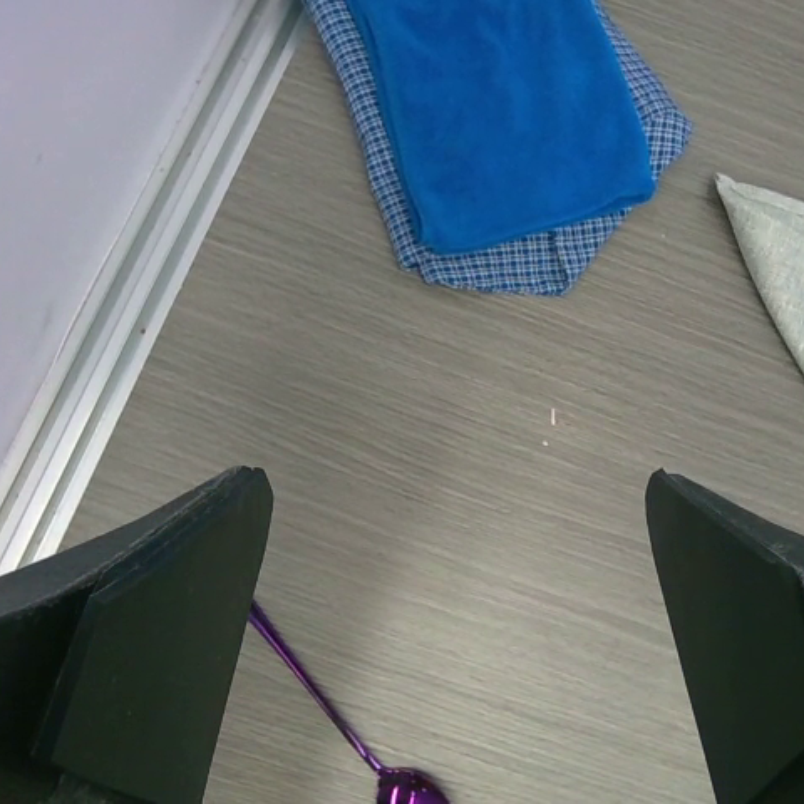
**Question:** In this picture, the blue towel at pixel <506, 101> is left of the gripper or right?
**Answer:** right

**Question:** Please estimate how far the blue checked cloth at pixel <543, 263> lies ahead of the gripper tips along its pointing axis. [mm] Number only.
**Answer:** 253

**Question:** How far to the side of the end effector does the purple spoon lie (mm)?
**Answer:** left 36

**Question:** For the next grasp on the blue checked cloth, shift left or shift right?
**Answer:** right

**Question:** would 630 millimetres of forward travel leave the gripper short of the blue towel at pixel <506, 101>
**Answer:** No

